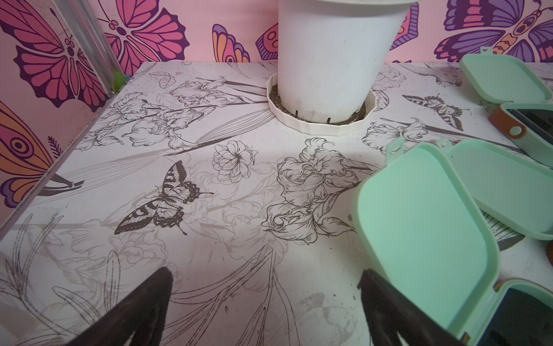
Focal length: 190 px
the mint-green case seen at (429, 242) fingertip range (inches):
5.1
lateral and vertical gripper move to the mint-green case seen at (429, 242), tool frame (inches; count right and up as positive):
4.7, -0.8
